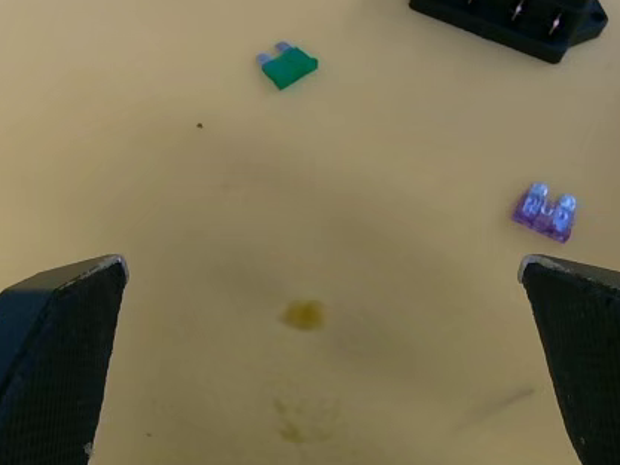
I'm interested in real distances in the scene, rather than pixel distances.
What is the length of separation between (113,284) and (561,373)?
73 millimetres

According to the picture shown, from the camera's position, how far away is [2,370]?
0.059 m

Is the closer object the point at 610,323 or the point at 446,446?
the point at 610,323

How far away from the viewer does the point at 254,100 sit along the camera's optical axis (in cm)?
20.6

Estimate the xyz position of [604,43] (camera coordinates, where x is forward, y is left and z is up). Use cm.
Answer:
(23.3, -11.4, 7.3)

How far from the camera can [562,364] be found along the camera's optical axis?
9.3 cm

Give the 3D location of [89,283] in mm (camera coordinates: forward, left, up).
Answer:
(83, 32, -7)

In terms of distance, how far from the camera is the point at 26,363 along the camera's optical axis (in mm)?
62

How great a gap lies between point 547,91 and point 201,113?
0.126 m

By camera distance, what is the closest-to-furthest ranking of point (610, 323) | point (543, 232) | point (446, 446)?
point (610, 323) < point (446, 446) < point (543, 232)

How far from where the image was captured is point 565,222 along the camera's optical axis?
0.613 feet

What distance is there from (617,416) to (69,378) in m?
0.071

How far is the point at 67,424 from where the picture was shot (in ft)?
0.240

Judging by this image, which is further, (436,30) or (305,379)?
(436,30)

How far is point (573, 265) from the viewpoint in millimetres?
97

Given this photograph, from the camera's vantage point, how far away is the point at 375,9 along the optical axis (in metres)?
0.234

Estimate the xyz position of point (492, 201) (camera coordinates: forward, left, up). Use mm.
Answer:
(193, -59, 10)

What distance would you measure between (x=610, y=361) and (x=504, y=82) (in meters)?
0.162

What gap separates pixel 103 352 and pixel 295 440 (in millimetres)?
74

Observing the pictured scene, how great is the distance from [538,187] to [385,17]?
0.092 m

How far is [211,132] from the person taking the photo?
19.8cm

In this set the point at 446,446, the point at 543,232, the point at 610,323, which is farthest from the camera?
the point at 543,232

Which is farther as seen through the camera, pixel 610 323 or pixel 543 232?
pixel 543 232
